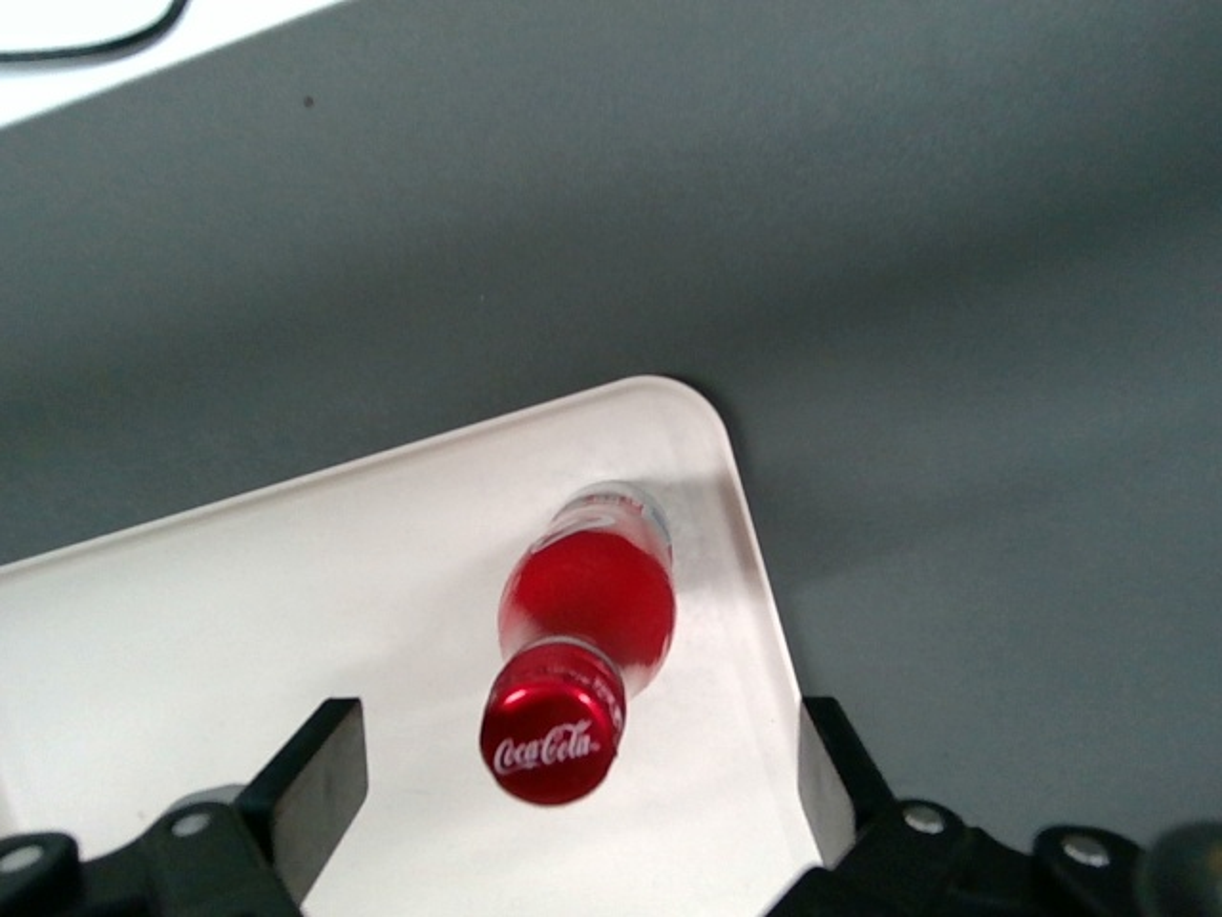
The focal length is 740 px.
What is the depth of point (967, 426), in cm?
31.3
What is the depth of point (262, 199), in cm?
31.0
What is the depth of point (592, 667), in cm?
15.8
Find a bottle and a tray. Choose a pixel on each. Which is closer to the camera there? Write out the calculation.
Bottle: pixel (587, 600), depth ≈ 19.5 cm
Tray: pixel (172, 644), depth ≈ 32.5 cm
Depths: 19.5 < 32.5
Answer: bottle
